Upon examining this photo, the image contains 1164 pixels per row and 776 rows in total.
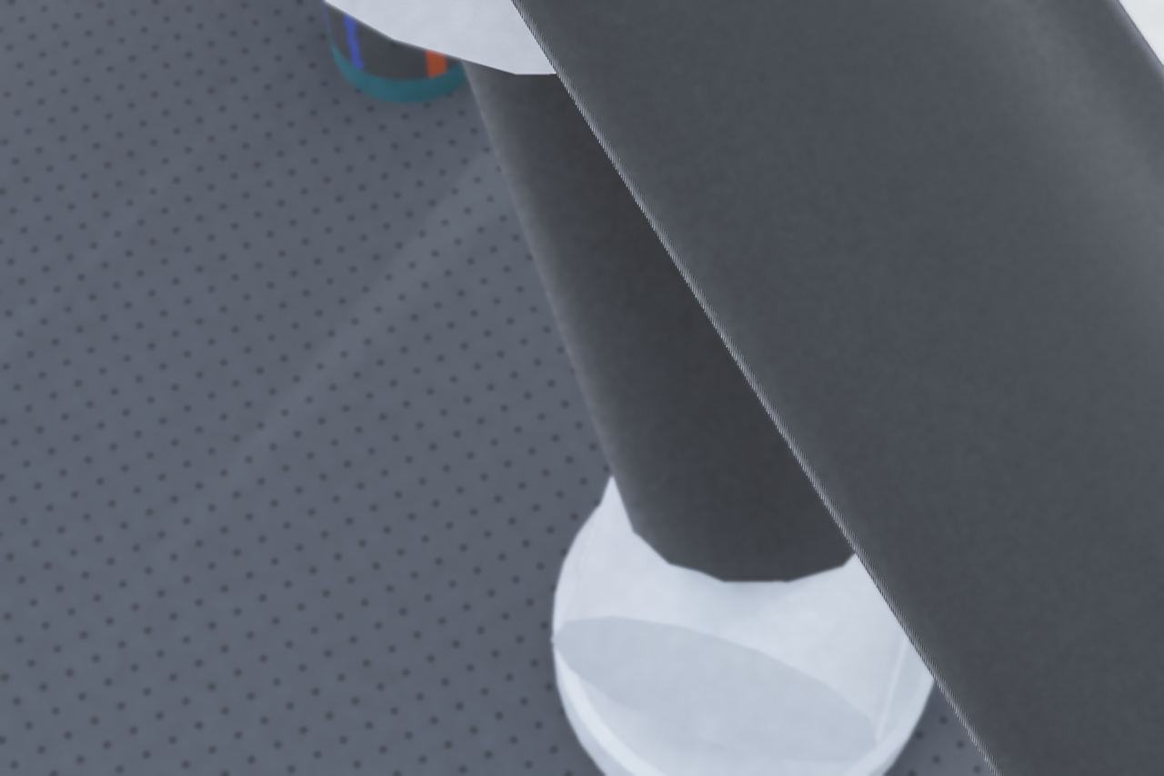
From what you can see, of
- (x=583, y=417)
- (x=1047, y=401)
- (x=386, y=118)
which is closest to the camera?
(x=1047, y=401)

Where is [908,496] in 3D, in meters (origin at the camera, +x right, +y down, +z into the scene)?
(0.041, 0.014, 0.263)

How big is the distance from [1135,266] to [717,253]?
5.4 cm

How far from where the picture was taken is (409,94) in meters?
0.770

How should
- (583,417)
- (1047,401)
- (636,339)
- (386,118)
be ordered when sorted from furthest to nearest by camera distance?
(386,118) > (583,417) > (636,339) > (1047,401)

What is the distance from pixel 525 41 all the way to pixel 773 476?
0.186 meters

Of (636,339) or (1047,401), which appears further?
(636,339)

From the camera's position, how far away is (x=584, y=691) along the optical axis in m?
0.642

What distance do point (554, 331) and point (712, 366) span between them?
0.991 ft

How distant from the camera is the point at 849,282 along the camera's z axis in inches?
10.32

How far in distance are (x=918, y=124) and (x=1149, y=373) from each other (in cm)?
4.1

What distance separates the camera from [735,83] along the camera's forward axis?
26.6 centimetres

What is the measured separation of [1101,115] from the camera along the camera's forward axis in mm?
260

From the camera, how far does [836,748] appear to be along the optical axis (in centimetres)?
57.3

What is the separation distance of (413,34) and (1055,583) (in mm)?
136

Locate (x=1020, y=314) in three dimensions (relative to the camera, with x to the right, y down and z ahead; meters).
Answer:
(0.053, -0.009, 0.254)

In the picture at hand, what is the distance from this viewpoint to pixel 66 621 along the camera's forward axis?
68.9cm

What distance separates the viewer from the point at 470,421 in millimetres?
720

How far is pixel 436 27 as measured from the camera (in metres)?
0.323

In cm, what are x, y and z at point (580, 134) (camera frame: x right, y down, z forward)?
(0.0, -4.4, 36.6)

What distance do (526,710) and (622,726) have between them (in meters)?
0.049

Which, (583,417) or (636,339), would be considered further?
(583,417)
